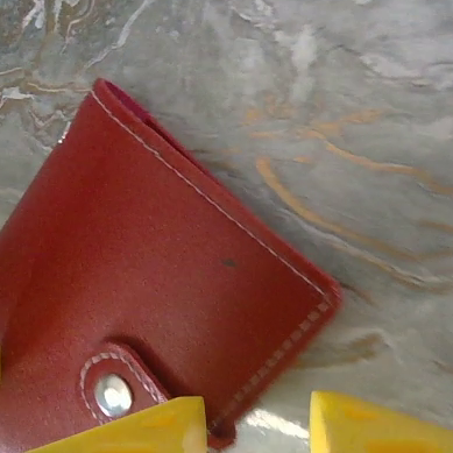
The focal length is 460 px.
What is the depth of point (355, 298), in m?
0.11
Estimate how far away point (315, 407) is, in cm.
8.8
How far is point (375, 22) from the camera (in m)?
0.10
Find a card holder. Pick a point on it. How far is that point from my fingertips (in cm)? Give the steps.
Where the fingertips would meet: at (258, 416), depth ≈ 9.3 cm
Card holder: at (128, 269), depth ≈ 10.4 cm
Forward = object depth - fingertip depth = 10.4 - 9.3 = 1.1 cm
Right of the fingertips ≈ -2.9 cm
Down from the fingertips ≈ -3.0 cm
Distance = sqrt(forward^2 + right^2 + down^2) = sqrt(1.1^2 + (-2.9)^2 + (-3.0)^2) = 4.3 cm
